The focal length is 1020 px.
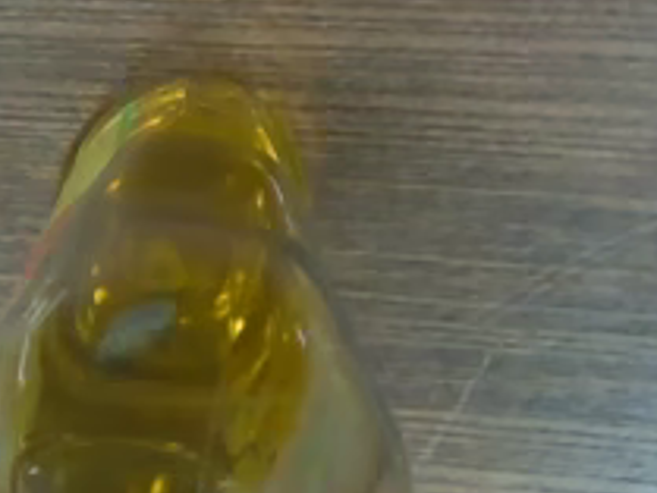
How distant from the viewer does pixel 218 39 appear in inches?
7.39

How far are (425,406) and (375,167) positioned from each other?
0.168 feet

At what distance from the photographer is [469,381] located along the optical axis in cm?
21.6

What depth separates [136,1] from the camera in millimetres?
183

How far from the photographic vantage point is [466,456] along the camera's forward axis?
221mm

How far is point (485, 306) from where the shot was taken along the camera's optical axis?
0.693 feet

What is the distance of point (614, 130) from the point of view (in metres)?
0.203

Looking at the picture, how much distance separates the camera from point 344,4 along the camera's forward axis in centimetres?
18.9

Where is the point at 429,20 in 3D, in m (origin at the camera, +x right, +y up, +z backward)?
(0.017, 0.041, -0.192)

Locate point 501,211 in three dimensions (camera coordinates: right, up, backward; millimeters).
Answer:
(32, 7, -205)

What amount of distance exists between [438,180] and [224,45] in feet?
0.158

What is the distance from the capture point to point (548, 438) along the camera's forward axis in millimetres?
222

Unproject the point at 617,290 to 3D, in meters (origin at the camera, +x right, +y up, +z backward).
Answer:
(0.054, -0.008, -0.213)

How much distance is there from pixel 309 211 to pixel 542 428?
6.6 centimetres

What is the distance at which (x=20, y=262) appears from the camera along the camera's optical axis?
19.6cm
